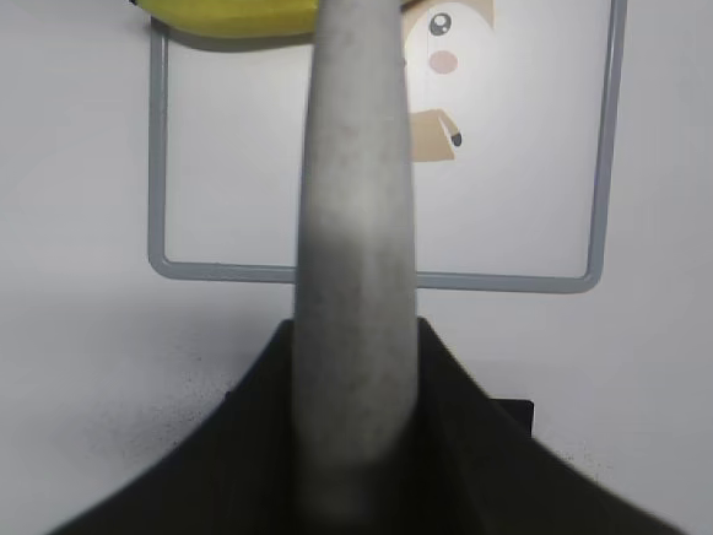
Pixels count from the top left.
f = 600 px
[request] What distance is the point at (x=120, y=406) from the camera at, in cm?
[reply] I'd say 30.9 centimeters.
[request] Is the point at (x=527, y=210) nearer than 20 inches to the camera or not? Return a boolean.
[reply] True
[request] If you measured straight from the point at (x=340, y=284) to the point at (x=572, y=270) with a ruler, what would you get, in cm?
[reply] Looks like 25.5 centimeters.
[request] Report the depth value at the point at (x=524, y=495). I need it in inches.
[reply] 2.6 inches or so.
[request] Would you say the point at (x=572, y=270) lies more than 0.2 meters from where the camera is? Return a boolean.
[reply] True
